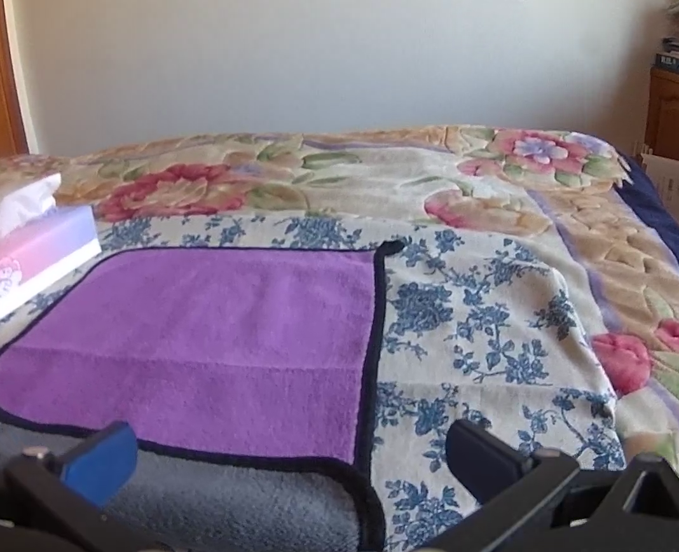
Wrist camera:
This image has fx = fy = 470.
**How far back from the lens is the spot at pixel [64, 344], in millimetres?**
313

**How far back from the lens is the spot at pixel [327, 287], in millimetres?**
384

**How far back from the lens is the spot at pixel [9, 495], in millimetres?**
66

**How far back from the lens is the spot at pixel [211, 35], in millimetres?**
1502

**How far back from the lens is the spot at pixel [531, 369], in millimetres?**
295

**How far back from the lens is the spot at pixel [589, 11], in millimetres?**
1284

